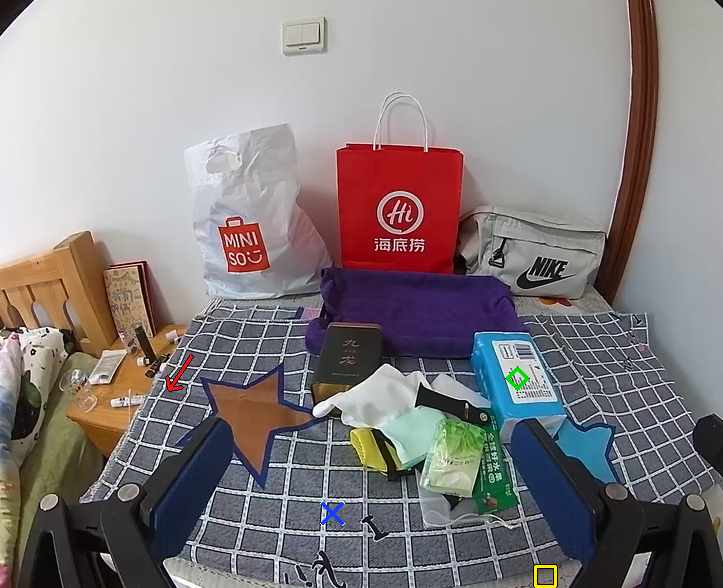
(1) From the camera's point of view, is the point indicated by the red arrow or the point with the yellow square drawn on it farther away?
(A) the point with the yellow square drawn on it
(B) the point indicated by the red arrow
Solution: (B)
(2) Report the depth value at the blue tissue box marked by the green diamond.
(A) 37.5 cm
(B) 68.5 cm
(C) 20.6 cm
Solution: (A)
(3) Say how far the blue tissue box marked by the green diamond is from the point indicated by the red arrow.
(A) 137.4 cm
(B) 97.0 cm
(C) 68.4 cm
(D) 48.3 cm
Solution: (D)
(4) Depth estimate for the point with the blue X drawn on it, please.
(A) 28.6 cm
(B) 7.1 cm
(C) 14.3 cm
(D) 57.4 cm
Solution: (A)
